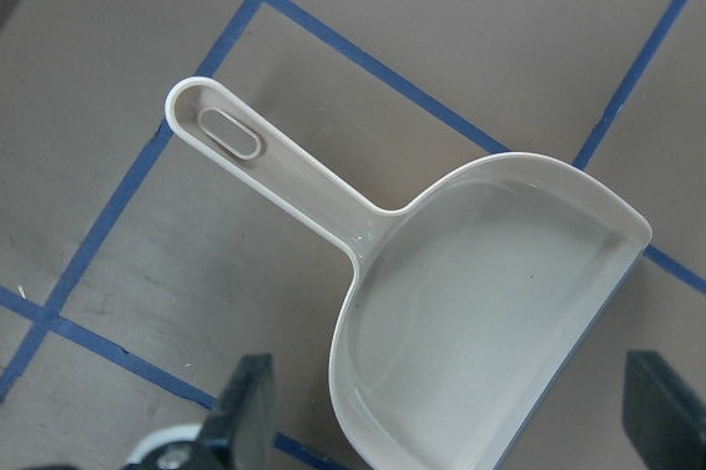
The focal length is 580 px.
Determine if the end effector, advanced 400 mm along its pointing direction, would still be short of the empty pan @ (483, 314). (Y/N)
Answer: N
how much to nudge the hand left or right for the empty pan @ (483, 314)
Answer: Right by 4 cm
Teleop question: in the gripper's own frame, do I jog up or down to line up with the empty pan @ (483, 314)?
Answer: Down
